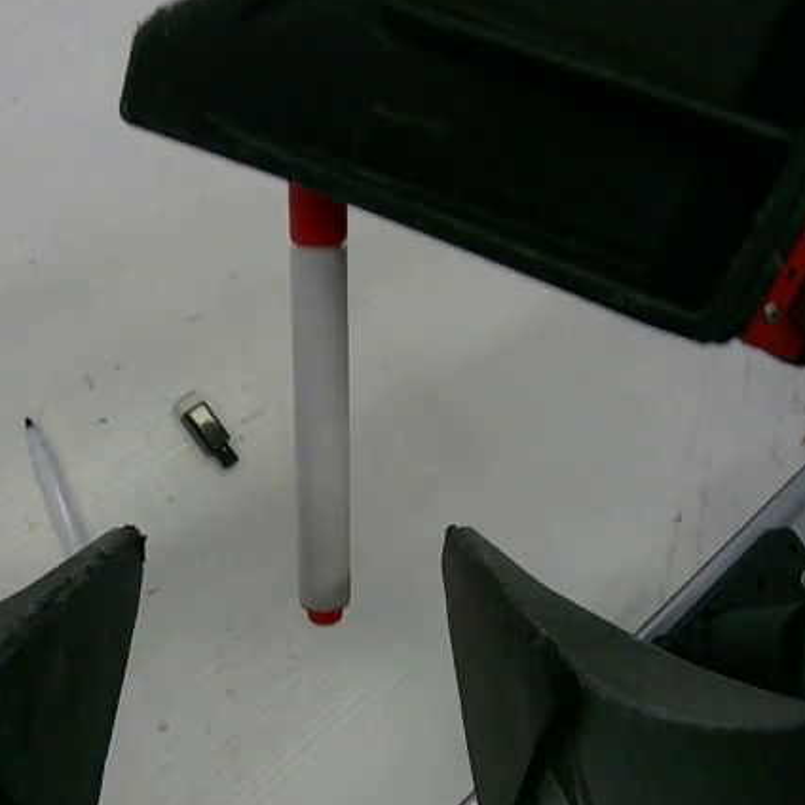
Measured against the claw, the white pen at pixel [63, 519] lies left.
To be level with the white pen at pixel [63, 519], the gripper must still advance 11 centimetres.
